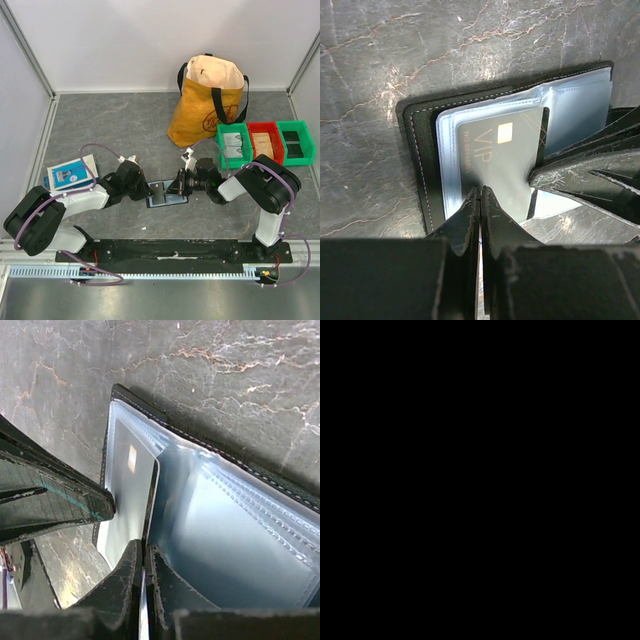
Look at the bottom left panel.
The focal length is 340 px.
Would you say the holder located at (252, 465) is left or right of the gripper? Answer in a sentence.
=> From the hand's current position, the holder located at (252, 465) is to the right.
